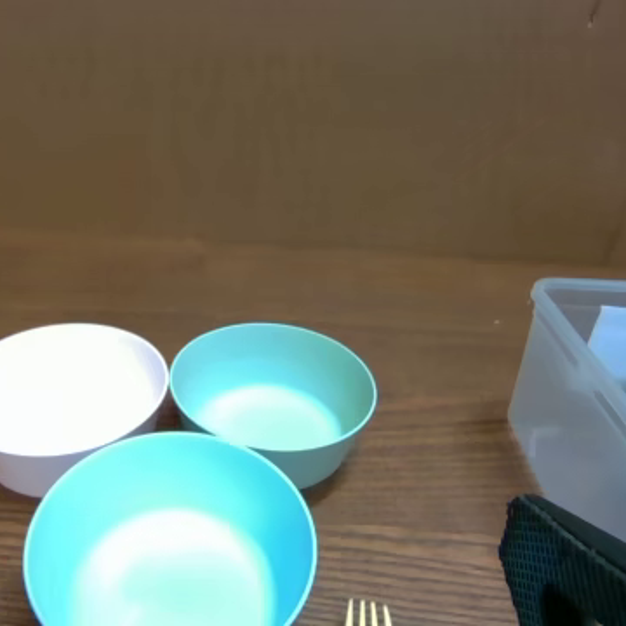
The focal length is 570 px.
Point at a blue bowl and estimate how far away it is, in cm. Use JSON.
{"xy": [169, 532], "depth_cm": 28.1}
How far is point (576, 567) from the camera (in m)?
0.08
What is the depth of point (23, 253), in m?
0.57
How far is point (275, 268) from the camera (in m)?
0.57
